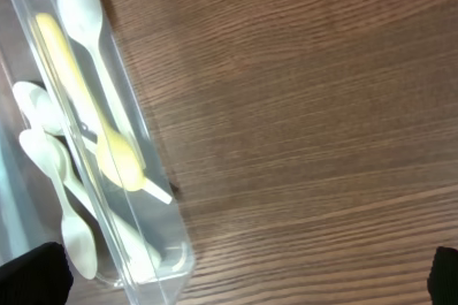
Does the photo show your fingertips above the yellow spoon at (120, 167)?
No
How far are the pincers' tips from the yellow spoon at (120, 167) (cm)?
About 22.3 cm
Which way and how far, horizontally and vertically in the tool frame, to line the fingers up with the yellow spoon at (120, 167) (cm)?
Left: 10.2 cm, then down: 8.0 cm
